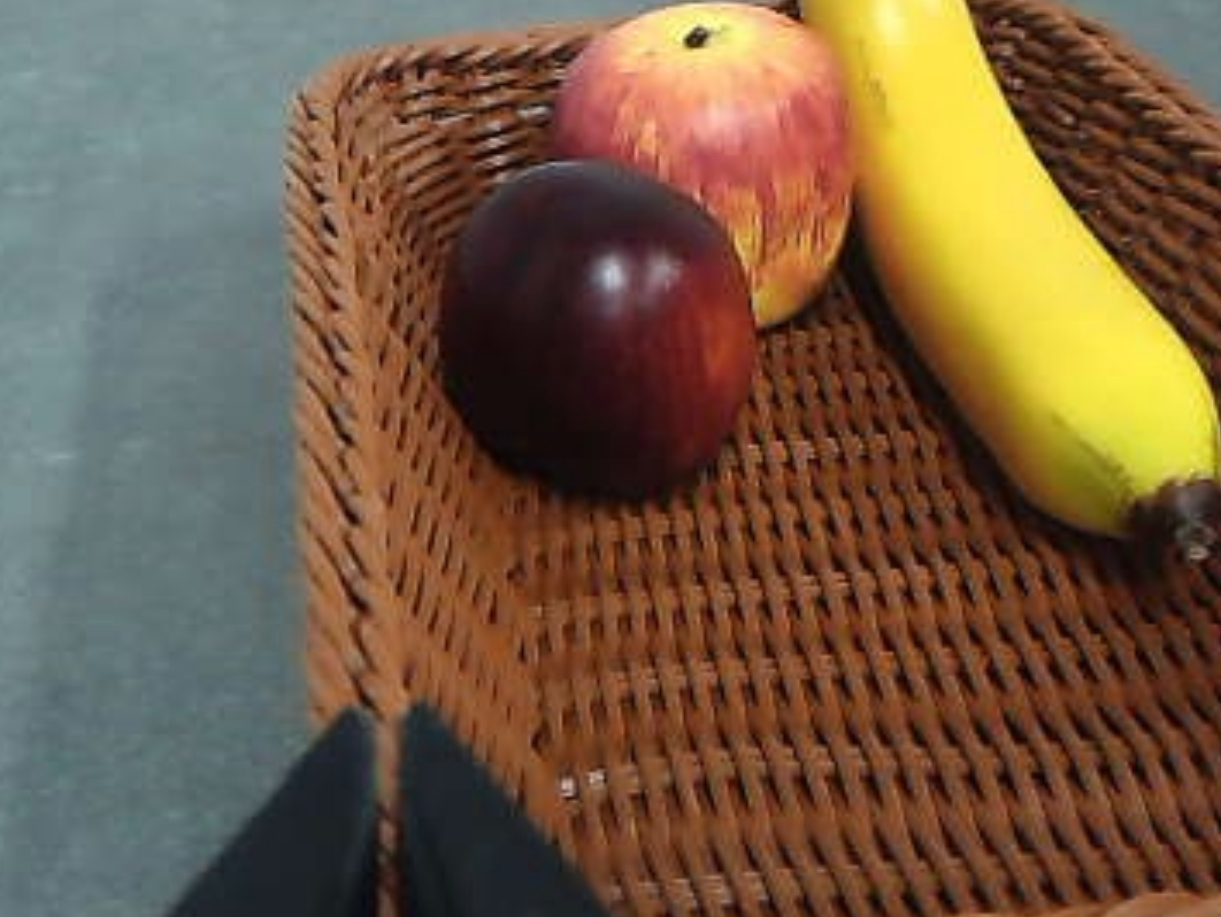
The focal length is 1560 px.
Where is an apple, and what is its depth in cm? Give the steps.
Pixel: (726, 136)
Edge pixels: (610, 27), (845, 230)
Span in the image = √((845 - 610)² + (230 - 27)²) = 311 px
True span ≈ 7.1 cm
Distance = focal length · true span / span in the image = 1560 · 7.1 / 311 = 35.6 cm
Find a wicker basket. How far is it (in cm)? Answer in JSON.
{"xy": [398, 587], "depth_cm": 23.4}
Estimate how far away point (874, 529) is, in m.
0.311
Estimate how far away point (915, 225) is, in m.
0.341
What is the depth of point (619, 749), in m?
0.270
